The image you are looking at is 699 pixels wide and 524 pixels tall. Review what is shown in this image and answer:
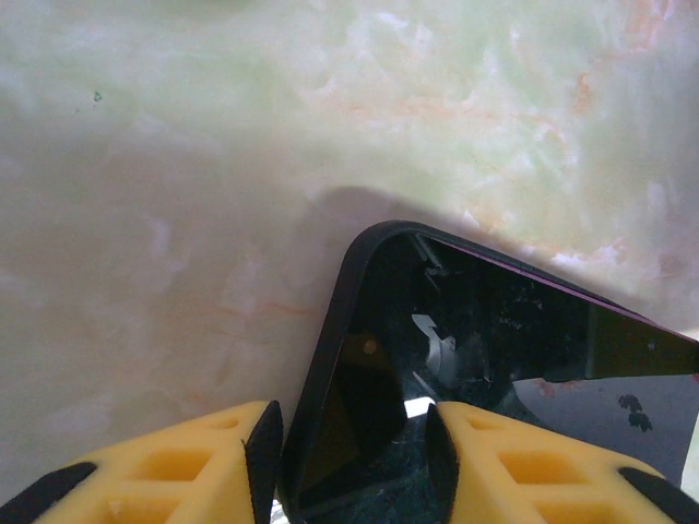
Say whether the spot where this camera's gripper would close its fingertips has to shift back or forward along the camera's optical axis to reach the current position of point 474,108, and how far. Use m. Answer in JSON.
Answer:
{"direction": "forward", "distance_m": 0.028}

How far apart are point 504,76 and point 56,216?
0.122 meters

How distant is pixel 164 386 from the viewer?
0.086 metres

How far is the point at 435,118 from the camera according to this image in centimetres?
11.6

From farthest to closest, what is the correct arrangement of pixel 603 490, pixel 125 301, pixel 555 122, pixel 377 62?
pixel 555 122, pixel 377 62, pixel 125 301, pixel 603 490

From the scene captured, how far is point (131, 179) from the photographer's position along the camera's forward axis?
0.271 ft

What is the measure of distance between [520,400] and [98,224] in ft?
0.357

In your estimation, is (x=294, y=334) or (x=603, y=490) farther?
(x=294, y=334)

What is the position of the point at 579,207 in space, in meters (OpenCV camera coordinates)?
(0.078, -0.018, 0.145)

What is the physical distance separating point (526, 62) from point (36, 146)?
13.2 centimetres

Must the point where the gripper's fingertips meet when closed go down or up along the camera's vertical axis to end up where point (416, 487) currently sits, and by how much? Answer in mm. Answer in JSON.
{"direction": "down", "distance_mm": 24}

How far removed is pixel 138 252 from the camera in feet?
0.273

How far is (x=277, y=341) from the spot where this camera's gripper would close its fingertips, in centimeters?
2.1

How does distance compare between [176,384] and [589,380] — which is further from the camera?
[589,380]

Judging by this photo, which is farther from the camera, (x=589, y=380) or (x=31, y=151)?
(x=589, y=380)

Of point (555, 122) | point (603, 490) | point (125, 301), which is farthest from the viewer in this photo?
point (555, 122)

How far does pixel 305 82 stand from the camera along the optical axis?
9.9 centimetres

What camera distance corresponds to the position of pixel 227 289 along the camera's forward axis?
0.091 meters

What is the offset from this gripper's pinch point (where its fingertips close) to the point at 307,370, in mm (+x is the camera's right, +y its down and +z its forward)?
(-11, -4, 5)

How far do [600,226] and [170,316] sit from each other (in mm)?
142

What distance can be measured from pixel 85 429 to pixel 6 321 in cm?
2.4

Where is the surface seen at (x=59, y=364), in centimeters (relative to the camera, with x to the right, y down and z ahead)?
(-5.3, 1.9, 7.7)

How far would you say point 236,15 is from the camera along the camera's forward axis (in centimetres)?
9.1

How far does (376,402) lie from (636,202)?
0.434 feet

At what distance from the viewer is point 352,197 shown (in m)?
0.105

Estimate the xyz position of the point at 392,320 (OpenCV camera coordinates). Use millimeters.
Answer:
(10, 13, 95)

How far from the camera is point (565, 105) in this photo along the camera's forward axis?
141 mm
